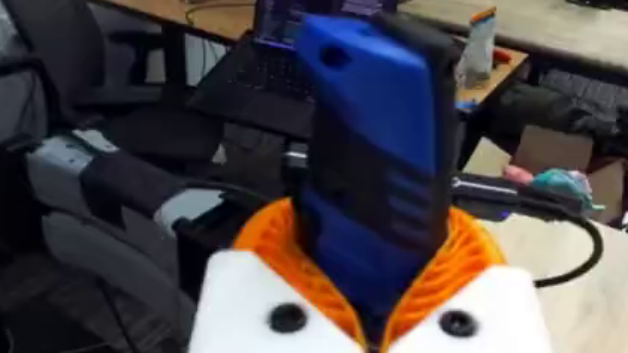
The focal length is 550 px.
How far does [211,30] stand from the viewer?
5.632ft

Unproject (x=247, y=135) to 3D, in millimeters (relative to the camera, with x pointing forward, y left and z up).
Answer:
(2753, 326, 206)

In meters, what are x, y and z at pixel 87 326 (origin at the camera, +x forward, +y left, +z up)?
(1.683, 0.663, -0.443)

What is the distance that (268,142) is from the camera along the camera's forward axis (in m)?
2.693

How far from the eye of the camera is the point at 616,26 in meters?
2.229

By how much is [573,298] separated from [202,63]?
2.275 metres

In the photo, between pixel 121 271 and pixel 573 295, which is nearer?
pixel 121 271

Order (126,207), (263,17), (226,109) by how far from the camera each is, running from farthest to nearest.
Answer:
(263,17)
(226,109)
(126,207)

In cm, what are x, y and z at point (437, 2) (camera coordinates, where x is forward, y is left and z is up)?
(231.4, -53.4, 75.5)

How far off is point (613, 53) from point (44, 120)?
213.1 cm

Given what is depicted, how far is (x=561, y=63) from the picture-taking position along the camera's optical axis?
6.184ft

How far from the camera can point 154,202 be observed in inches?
16.50

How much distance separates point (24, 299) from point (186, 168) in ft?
2.132

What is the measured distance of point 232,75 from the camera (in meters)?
1.127

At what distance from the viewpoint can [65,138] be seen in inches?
19.06

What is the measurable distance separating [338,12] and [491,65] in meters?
0.723

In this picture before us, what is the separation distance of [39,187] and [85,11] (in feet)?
5.167

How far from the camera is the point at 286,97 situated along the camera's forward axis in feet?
3.500

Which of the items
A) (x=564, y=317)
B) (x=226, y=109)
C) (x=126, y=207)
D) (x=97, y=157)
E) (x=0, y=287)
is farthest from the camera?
(x=0, y=287)

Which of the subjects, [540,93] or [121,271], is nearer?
[121,271]

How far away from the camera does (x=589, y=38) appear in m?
2.036

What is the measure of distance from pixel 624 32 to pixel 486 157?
1.515 m
